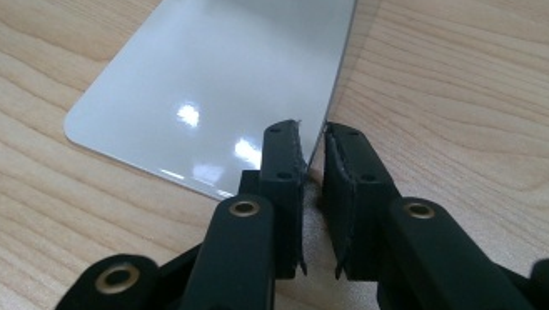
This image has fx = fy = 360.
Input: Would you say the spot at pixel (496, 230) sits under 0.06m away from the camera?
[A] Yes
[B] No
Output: B
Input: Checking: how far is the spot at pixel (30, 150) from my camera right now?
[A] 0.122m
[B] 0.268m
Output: A
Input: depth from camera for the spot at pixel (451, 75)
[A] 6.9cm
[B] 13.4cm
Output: B
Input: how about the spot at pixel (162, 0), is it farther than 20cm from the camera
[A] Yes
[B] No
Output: B
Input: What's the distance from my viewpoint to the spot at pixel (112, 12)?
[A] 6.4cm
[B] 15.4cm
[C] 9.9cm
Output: B
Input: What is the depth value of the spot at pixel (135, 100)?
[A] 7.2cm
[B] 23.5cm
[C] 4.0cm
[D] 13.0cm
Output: D
